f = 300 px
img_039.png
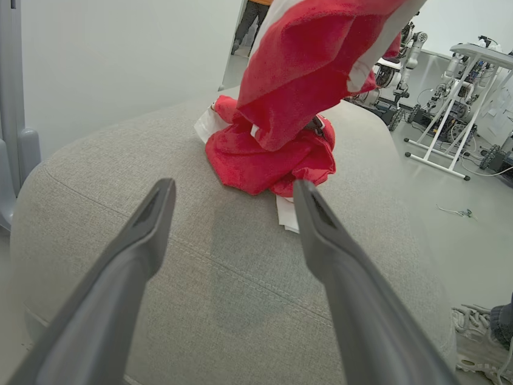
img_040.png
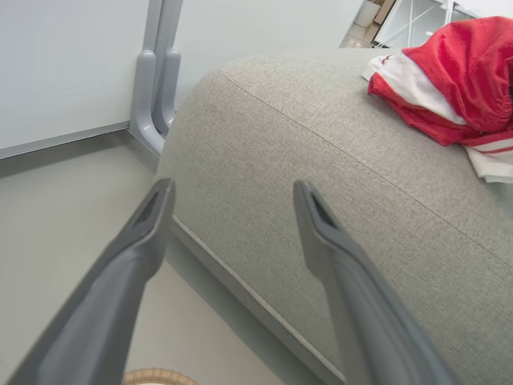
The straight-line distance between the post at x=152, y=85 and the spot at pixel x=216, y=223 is 36.6 centimetres.
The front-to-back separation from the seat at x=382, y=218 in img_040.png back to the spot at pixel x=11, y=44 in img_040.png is 6.6 centimetres.
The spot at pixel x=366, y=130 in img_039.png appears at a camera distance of 80.8 centimetres.
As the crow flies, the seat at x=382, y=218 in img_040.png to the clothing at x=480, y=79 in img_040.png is 16.0 centimetres.
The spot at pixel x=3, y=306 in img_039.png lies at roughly 47.8 centimetres from the camera.
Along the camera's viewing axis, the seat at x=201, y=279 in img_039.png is 29.1 centimetres out.
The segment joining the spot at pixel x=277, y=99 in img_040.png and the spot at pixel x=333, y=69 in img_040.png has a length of 13.0 centimetres.
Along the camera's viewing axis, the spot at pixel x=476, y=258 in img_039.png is 128.7 centimetres out.
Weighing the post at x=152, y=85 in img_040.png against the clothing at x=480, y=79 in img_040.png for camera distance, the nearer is the clothing.
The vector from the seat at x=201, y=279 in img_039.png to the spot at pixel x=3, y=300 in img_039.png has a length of 45.9 centimetres.
